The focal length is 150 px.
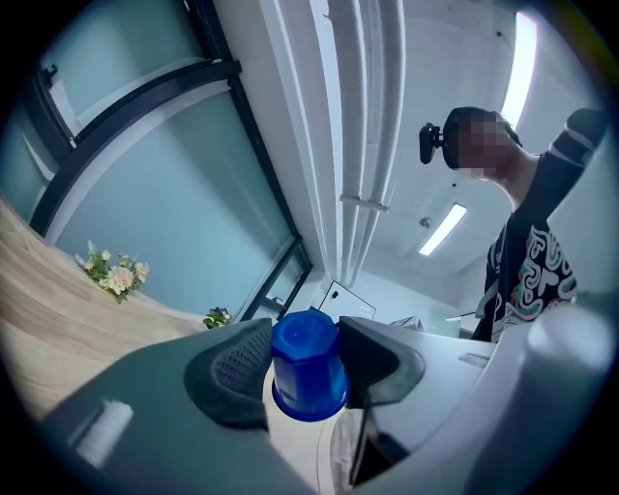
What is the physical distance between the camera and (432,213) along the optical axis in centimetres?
193.7

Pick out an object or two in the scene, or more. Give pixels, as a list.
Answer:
- blue cup [308, 353]

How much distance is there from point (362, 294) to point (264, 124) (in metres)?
3.265

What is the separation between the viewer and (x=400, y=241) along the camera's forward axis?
282.5 cm

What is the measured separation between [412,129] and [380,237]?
7.315 feet

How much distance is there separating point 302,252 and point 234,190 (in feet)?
4.325

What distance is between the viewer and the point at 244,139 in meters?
0.804

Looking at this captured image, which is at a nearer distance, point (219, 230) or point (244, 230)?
point (219, 230)

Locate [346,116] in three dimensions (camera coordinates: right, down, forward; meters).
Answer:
(0.220, -0.758, 0.672)

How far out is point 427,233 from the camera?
226.6cm

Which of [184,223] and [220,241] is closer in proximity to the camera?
[184,223]

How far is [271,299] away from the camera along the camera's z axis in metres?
1.873

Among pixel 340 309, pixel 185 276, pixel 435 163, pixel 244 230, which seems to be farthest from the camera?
pixel 340 309

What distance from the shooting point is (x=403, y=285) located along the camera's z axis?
9.769 ft

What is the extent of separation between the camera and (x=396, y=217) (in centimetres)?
243.4

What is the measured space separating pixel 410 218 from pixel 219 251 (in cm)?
285.5

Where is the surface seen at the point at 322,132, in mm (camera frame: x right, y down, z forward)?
(90, -765, 840)

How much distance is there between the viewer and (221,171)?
778mm
